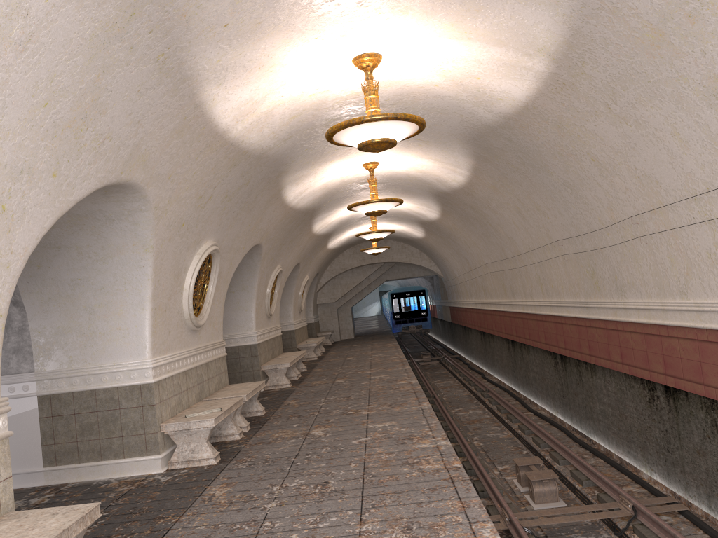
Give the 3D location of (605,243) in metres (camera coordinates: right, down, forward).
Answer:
(3.09, -0.32, 7.79)

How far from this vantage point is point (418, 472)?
5.62 m

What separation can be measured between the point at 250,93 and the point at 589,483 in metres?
6.12

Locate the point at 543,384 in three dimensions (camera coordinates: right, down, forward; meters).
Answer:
(3.72, 2.34, 12.56)

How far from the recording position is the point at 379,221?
19.3 meters

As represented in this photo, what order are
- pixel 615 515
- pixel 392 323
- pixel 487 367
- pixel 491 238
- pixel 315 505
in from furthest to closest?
pixel 392 323
pixel 487 367
pixel 491 238
pixel 615 515
pixel 315 505

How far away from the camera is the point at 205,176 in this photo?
695 centimetres

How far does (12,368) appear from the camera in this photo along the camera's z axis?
6.85 m

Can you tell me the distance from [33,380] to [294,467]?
3063mm

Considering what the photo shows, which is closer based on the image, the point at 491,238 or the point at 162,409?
the point at 162,409

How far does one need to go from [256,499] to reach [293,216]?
770 cm

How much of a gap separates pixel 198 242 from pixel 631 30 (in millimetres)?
5463

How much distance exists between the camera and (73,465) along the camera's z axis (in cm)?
675

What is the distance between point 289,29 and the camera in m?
5.20

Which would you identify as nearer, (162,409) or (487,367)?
(162,409)

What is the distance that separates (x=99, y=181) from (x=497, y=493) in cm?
543

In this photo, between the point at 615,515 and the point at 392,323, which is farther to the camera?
the point at 392,323

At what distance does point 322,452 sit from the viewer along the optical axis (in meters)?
6.82

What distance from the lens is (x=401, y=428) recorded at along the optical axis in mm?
7585

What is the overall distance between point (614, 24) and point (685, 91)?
745mm

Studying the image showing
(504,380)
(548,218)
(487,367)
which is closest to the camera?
(548,218)

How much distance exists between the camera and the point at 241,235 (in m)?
9.86

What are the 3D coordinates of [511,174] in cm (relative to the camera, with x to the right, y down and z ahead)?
(227, -140, 924)
